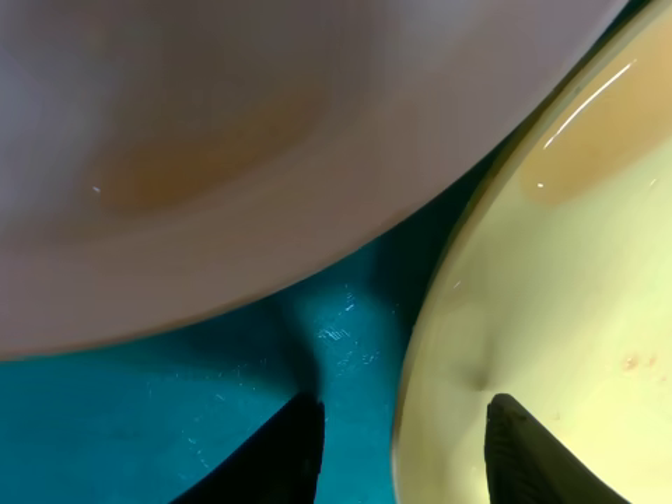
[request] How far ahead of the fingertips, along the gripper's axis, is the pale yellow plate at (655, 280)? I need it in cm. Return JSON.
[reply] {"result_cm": 1.2}
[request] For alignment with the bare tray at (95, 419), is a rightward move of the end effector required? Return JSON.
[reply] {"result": false}
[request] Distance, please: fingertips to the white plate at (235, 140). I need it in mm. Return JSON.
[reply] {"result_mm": 62}
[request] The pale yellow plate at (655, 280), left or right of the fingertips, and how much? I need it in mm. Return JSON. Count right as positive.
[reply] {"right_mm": 53}
